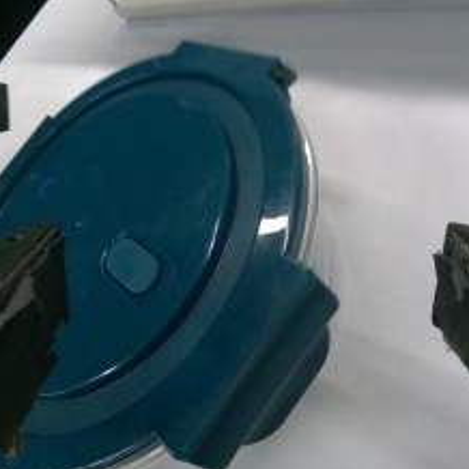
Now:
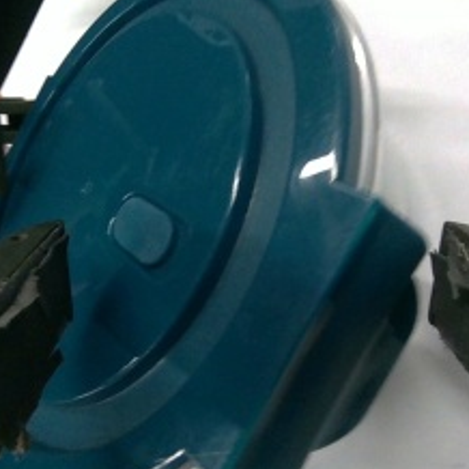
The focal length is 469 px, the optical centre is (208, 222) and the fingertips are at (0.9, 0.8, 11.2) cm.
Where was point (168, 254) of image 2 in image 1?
[153, 288]
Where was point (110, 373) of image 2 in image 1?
[92, 375]
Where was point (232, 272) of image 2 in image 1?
[202, 307]
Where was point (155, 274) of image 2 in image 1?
[140, 301]
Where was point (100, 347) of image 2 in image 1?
[82, 355]
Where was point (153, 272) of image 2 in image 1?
[139, 299]
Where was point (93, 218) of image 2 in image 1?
[88, 248]
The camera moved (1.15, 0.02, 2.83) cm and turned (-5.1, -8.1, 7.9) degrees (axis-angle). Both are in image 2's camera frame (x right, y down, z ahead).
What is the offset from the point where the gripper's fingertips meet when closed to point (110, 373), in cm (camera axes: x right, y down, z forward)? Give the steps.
Match in image 1: (92, 375)
Lens distortion: small
Corrected for the turn = (92, 375) rotated by (5.1, 8.1, -7.9) degrees = (180, 337)
Disparity in x = 180 - 110 = 70 px
Pixels from centre = 180 - 208 = -28 px
Depth = (focal length * move right - pixels from centre * move ahead) / disparity = (469 * 1.15 - (-28) * 2.83) / 70 = (539.35 - (-79.24)) / 70 = 618.59 / 70 = 8.8 cm
Right of the camera = (x - centre x) * depth / focal length = (110 - 208) * 8.8 / 469 = -1.8 cm
Down from the camera = (y - centre y) * depth / focal length = (373 - 222) * 8.8 / 469 = 2.8 cm
Offset = (right, down, depth) - fingertips = (-1.8, 2.8, 8.8) - (0.9, 0.8, 11.2) = (-2.7, 2.0, -2.4) cm
Between the fingers? maybe
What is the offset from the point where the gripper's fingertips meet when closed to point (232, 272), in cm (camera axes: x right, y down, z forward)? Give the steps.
Match in image 1: (202, 307)
Lens distortion: small
Corrected for the turn = (202, 307) rotated by (5.1, 8.1, -7.9) degrees = (277, 261)
Disparity in x = 277 - 232 = 45 px
Pixels from centre = 277 - 208 = 69 px
Depth = (focal length * move right - pixels from centre * move ahead) / disparity = (469 * 1.15 - 69 * 2.83) / 45 = (539.35 - 195.27) / 45 = 344.08 / 45 = 7.6 cm
Right of the camera = (x - centre x) * depth / focal length = (232 - 208) * 7.6 / 469 = 0.4 cm
Down from the camera = (y - centre y) * depth / focal length = (272 - 222) * 7.6 / 469 = 0.8 cm
Offset = (right, down, depth) - fingertips = (0.4, 0.8, 7.6) - (0.9, 0.8, 11.2) = (-0.5, 0.0, -3.6) cm
Between the fingers? maybe
